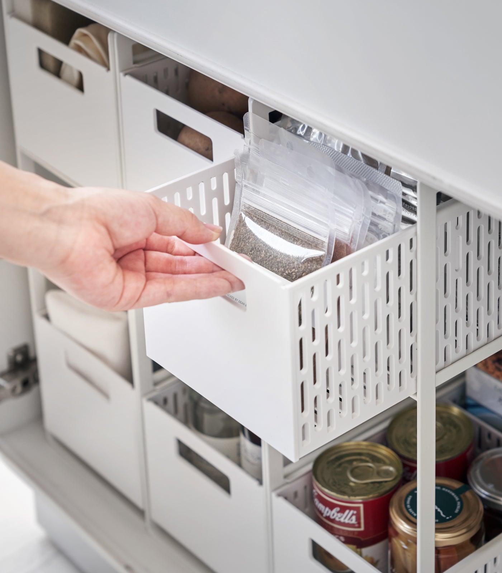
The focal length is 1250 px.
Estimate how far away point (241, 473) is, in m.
1.027
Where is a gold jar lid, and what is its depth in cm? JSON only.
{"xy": [447, 511], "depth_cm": 95.8}
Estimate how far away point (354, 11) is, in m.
0.747
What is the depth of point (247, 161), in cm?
86.1
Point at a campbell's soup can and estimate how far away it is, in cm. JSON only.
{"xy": [445, 442], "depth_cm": 104.4}
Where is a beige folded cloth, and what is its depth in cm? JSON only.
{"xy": [92, 330], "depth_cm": 119.0}
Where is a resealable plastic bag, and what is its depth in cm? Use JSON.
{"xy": [343, 163], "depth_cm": 86.2}
